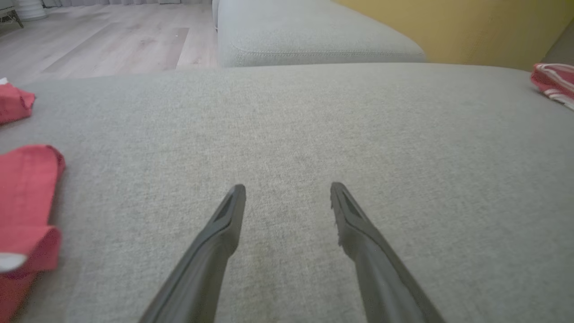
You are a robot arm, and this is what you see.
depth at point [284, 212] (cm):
12.6
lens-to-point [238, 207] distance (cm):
9.3
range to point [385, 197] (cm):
13.7
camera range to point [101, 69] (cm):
117.4
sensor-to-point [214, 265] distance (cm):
6.9
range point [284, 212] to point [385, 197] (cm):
6.5
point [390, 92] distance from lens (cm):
24.2
